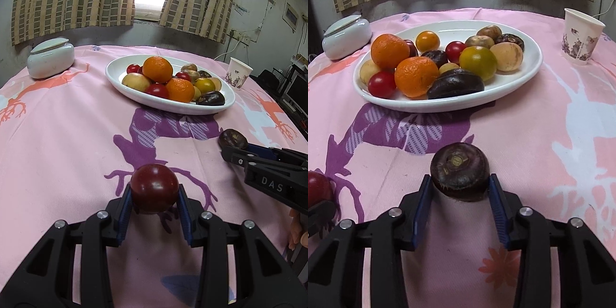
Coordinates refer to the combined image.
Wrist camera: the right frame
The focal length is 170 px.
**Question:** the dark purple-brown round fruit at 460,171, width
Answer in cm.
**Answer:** Looks like 4.0 cm.

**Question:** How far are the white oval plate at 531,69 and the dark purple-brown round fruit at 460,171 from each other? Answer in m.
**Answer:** My estimate is 0.128 m.

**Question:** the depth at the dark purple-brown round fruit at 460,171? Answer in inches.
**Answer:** 4.3 in or so.

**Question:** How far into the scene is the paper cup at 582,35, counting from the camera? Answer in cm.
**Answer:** About 18.1 cm from the camera.

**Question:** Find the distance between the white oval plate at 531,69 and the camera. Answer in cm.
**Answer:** Approximately 16.2 cm.

